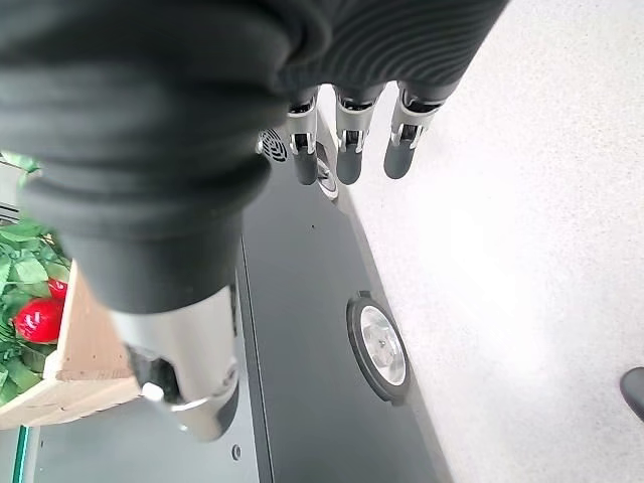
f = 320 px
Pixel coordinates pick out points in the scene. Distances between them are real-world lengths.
What's the as-the-crow-flies distance from the spot at pixel 34,295 to the spot at pixel 353,69? Roughly is fine.
49 centimeters
What's the as-the-crow-flies distance from the spot at pixel 365,48 to the spot at pixel 483,165? Roughly is fine.
69 centimeters
What's the as-the-crow-flies distance from the spot at pixel 517,258 to the spot at pixel 251,146? Roughly is fine.
64 centimeters
is the spot at pixel 353,69 further away than 3 centimeters from cam
Return a boolean.
True
Which of the spot at pixel 34,295 and the spot at pixel 251,146 is at the greater distance from the camera?
The spot at pixel 34,295
distance camera the spot at pixel 517,258
Roughly is fine.
57 centimeters
What's the camera's distance to the spot at pixel 373,395? Roughly is fine.
47 centimeters
Range to the spot at pixel 483,165? Roughly is fine.
65 centimeters
